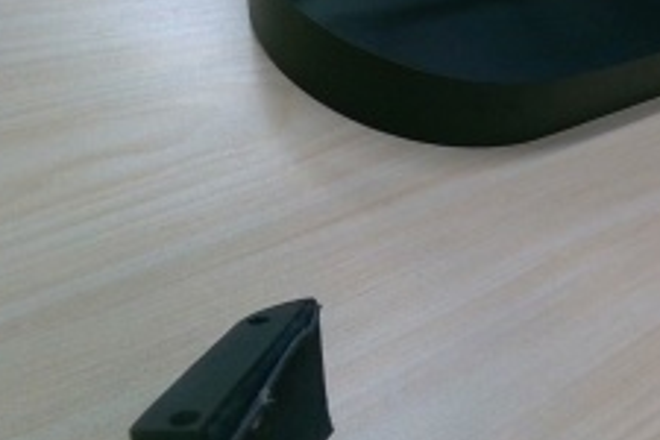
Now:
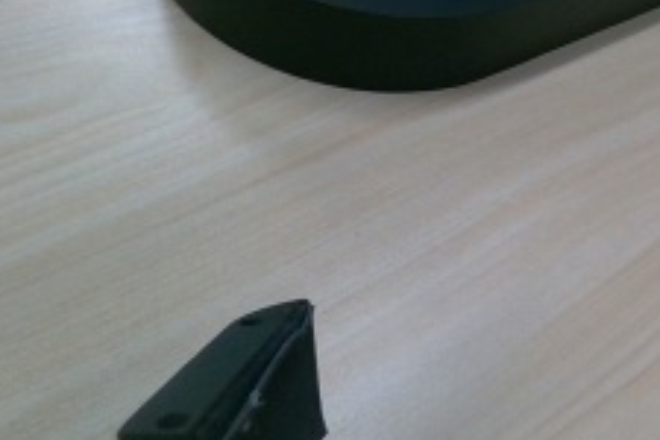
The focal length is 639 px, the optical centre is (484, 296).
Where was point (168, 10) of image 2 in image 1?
[262, 63]
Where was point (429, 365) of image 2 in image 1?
[481, 399]
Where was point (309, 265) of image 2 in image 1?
[375, 300]
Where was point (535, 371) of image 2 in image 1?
[578, 412]
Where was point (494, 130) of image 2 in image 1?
[548, 186]
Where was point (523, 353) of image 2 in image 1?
[568, 395]
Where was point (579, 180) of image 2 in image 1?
[625, 237]
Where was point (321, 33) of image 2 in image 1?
[399, 91]
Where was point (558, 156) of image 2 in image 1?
[607, 214]
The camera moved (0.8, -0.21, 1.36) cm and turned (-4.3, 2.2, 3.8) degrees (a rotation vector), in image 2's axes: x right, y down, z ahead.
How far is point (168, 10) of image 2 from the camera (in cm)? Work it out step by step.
Same point in image 1: (262, 63)
Lens distortion: small
With the camera's turn undone = (262, 63) rotated by (4.3, -2.2, -3.8) degrees = (209, 20)
Shift in x = 209 - 168 = 41 px
Pixels from centre = 209 - 484 = -275 px
Depth = (focal length · move right - pixels from centre · move ahead) / shift = (639 · 0.8 - (-275) · 1.36) / 41 = (511.2 - (-374)) / 41 = 885.2 / 41 = 21.6 cm
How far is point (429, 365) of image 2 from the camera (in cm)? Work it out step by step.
Same point in image 1: (481, 399)
Lens distortion: small
With the camera's turn undone = (481, 399) rotated by (4.3, -2.2, -3.8) degrees = (462, 351)
Shift in x = 462 - 429 = 33 px
Pixels from centre = 462 - 484 = -22 px
Depth = (focal length · move right - pixels from centre · move ahead) / shift = (639 · 0.8 - (-22) · 1.36) / 33 = (511.2 - (-29.92)) / 33 = 541.12 / 33 = 16.4 cm
